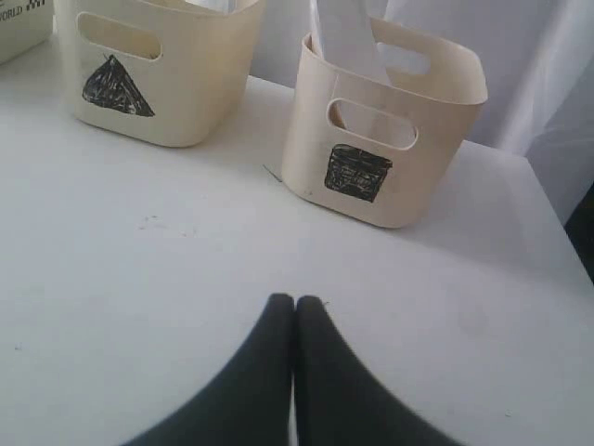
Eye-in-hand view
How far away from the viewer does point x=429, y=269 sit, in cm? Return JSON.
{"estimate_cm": 42.6}
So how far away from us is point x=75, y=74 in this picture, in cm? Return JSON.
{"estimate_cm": 46.4}
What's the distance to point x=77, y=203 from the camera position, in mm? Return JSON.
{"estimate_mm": 395}
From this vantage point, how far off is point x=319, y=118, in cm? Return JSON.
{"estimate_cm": 41.5}
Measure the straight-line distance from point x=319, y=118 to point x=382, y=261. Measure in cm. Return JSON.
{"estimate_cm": 14.3}
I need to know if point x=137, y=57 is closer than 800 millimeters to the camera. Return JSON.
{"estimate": true}
